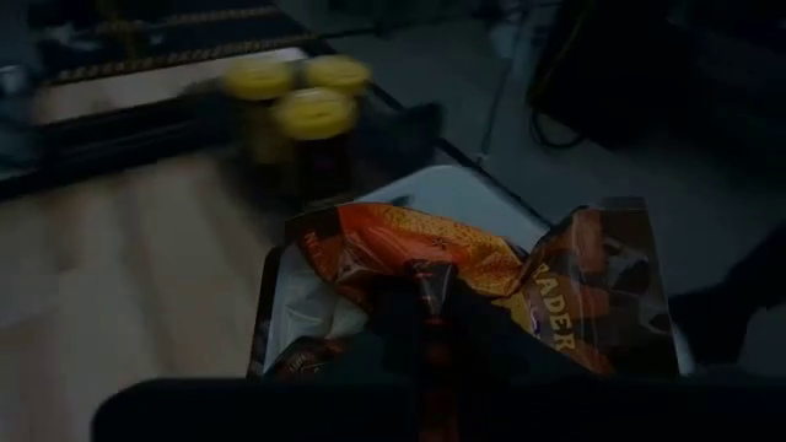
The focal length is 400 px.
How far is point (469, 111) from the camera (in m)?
2.34
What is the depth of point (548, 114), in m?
2.33
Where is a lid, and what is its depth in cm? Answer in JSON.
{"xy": [315, 111], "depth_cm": 28.9}
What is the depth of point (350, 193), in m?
0.34
